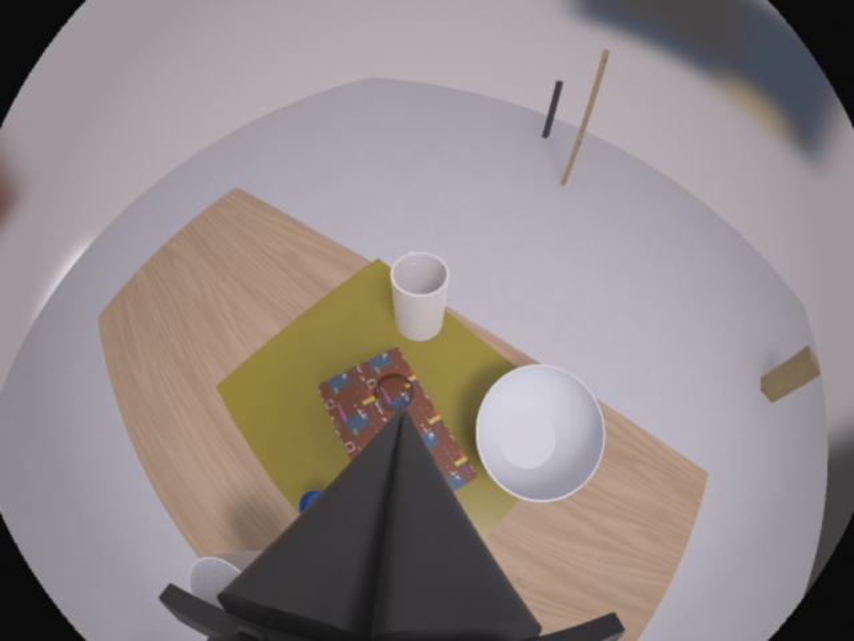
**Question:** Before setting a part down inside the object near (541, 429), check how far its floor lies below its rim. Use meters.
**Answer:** 0.062 m

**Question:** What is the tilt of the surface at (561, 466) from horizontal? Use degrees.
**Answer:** 43 deg

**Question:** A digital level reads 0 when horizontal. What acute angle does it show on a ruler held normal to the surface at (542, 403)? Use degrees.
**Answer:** 51 deg

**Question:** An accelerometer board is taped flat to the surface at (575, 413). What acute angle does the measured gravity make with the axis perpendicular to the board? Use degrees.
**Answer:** 52 deg

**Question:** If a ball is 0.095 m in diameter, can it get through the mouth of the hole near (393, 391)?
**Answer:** no

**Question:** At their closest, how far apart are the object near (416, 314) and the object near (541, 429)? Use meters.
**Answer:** 0.121 m

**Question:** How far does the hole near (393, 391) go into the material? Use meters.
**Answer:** 0.019 m

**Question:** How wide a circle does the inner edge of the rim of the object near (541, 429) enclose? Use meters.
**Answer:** 0.169 m

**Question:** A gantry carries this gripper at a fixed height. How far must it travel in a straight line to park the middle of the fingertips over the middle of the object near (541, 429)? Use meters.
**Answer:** 0.161 m

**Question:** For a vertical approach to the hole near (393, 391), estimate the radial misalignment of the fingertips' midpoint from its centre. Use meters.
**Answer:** 0.089 m

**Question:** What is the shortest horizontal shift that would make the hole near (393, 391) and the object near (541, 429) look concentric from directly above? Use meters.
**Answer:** 0.194 m

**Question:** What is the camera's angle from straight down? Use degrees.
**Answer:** 31 deg

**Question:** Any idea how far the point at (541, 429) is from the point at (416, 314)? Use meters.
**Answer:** 0.237 m

